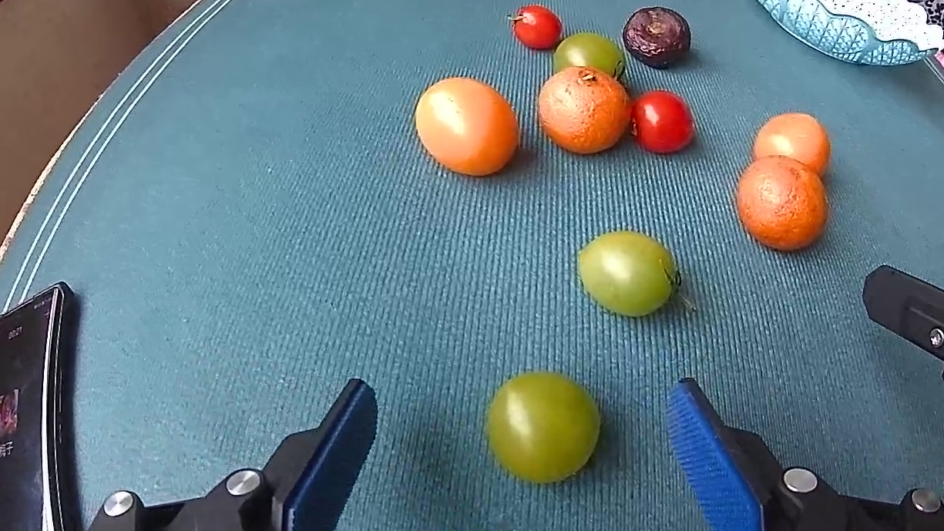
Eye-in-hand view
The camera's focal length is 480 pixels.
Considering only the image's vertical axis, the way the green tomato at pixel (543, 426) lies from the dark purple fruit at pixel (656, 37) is down.
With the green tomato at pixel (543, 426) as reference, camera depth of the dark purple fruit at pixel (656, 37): farther.
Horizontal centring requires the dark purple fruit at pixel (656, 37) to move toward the left.
